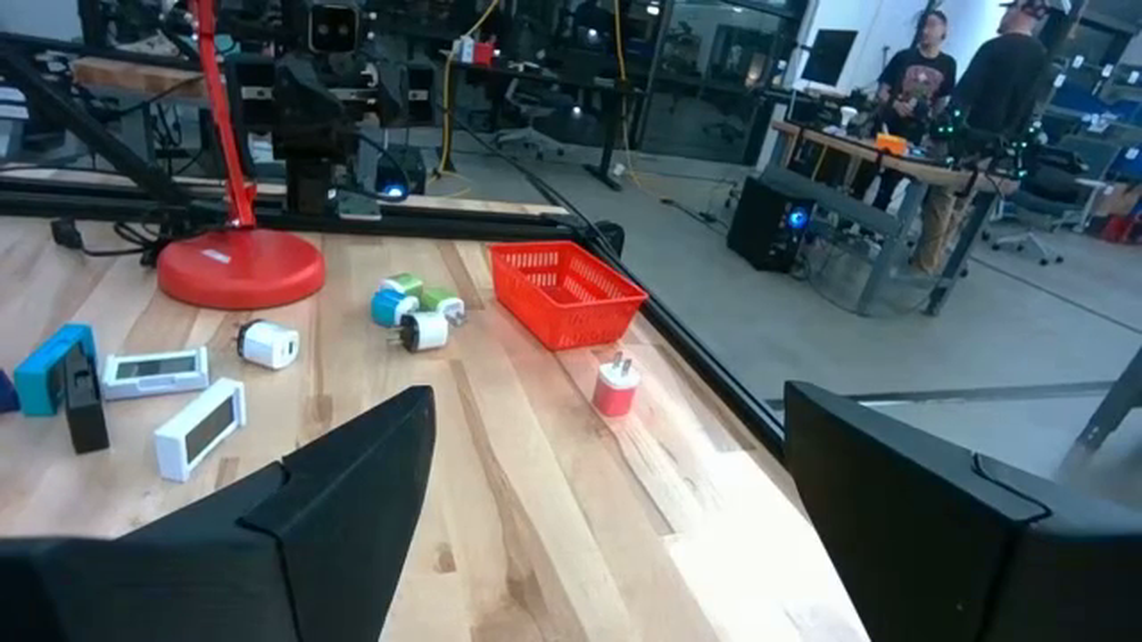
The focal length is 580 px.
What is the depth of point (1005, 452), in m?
2.20
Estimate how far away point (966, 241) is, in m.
3.32
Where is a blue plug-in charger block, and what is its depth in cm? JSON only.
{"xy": [41, 368], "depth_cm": 35.9}
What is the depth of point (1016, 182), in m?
3.11
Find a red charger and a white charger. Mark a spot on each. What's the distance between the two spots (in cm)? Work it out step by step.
Red charger: pixel (616, 384), depth ≈ 47.5 cm
White charger: pixel (268, 341), depth ≈ 44.7 cm
Gap in the image plane ≈ 27.3 cm
Depth gap = 47.5 - 44.7 = 2.8 cm
Straight-line distance = √(gap in the image plane² + depth gap²) = √(27.3² + 2.8²) = 27.4 cm
